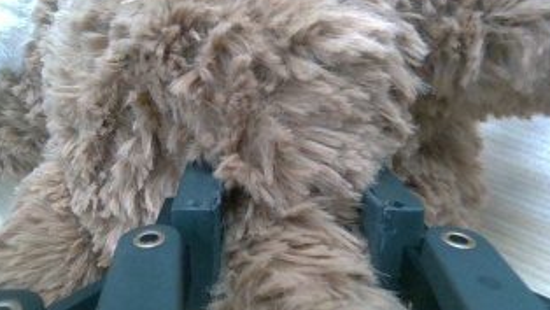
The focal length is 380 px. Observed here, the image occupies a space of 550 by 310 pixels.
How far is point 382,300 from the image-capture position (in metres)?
0.07

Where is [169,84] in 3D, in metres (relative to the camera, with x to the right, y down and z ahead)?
(-0.023, -0.015, 0.079)

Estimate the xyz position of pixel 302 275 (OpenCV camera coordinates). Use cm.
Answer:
(0.5, 2.3, 7.2)

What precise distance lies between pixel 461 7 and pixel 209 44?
54 millimetres

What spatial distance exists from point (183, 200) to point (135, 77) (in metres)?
0.03

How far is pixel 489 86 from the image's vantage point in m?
0.09

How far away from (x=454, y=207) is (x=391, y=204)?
4.0 cm

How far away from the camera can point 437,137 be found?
10.4 cm

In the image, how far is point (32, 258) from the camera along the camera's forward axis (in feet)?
0.29

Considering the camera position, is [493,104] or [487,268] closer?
[487,268]

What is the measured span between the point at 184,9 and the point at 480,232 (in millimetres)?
113

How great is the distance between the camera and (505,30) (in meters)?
0.08

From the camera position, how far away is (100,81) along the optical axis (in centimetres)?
8.4

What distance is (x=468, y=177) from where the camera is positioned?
0.354ft

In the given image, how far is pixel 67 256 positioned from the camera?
0.295 feet

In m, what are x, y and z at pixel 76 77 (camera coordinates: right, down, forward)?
(-0.049, -0.019, 0.090)

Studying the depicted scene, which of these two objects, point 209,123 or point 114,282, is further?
point 209,123

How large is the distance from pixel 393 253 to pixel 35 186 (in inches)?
3.74

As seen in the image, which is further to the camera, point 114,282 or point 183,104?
point 183,104

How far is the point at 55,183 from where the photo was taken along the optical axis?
101 mm
